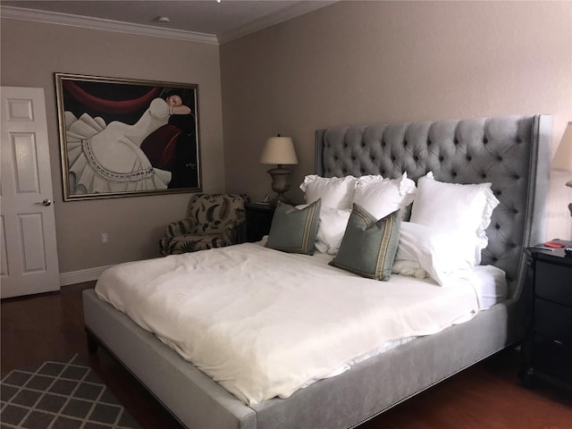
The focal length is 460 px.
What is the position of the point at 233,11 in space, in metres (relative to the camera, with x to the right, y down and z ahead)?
(-0.48, -1.88, 4.21)

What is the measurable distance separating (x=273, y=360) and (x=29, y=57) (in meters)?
3.97

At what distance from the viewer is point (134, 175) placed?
16.1ft

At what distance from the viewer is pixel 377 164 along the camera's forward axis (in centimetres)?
344

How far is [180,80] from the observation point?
200 inches

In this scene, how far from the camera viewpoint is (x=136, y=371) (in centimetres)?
231

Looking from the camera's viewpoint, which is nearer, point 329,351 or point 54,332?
point 329,351

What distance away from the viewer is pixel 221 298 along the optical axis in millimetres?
2197

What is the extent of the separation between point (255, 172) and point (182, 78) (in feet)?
4.39

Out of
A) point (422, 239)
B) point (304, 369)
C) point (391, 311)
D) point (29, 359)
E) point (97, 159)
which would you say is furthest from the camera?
point (97, 159)

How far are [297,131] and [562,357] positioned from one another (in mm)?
2852

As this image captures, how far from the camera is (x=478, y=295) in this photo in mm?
2449

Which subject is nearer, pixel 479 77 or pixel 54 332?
pixel 479 77

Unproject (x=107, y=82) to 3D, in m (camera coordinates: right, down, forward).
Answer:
(-1.81, -1.34, 4.62)

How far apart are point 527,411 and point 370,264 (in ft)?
3.45

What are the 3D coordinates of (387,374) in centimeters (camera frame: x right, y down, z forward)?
(44, 69, 198)

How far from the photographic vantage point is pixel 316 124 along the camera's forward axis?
4121mm

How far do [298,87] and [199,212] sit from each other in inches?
67.6

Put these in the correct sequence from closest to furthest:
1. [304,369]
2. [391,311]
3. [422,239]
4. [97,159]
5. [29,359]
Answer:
[304,369], [391,311], [422,239], [29,359], [97,159]

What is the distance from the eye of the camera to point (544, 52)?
2559 mm

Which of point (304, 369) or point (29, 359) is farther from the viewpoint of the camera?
point (29, 359)

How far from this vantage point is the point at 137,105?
15.9ft

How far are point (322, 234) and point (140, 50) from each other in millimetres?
3056
